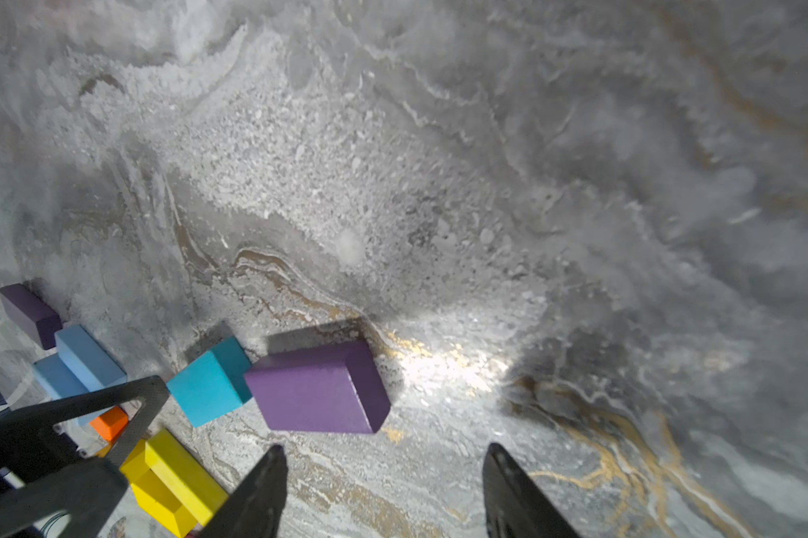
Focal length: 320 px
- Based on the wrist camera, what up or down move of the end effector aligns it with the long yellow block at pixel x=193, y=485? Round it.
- down 13 centimetres
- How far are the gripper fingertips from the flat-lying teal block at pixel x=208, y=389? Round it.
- 11 centimetres
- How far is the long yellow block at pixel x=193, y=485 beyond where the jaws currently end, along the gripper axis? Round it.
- 8 centimetres
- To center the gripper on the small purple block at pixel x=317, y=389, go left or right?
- left
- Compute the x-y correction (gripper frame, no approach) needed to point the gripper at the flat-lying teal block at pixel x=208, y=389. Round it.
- left 9 centimetres, then down 3 centimetres
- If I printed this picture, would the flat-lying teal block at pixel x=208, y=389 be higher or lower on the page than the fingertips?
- higher
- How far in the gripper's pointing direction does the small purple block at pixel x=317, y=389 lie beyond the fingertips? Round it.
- 3 centimetres
